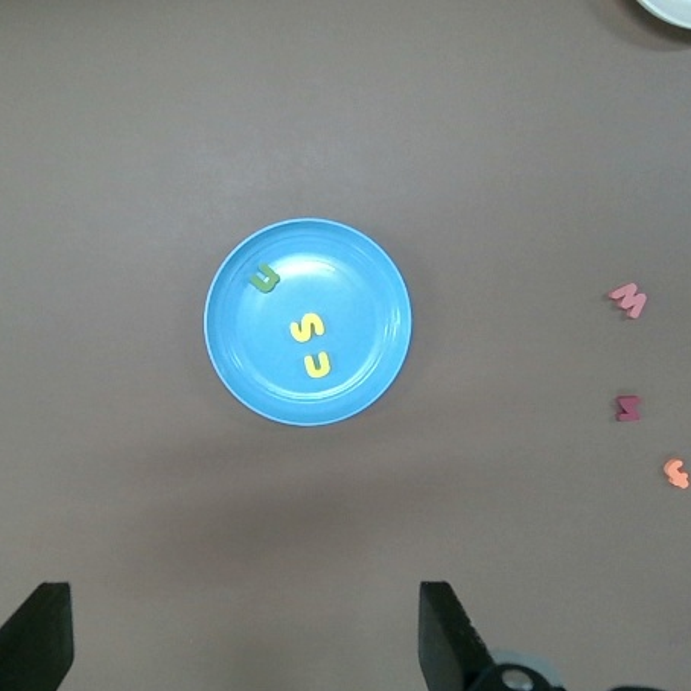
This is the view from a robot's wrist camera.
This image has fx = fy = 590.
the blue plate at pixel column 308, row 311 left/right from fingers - 3.2 cm right
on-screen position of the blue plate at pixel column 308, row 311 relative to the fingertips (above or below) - above
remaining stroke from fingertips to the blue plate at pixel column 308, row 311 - 42.3 cm
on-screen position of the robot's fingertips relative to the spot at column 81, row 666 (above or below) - above
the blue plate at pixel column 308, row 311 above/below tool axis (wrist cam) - 8.5 cm up
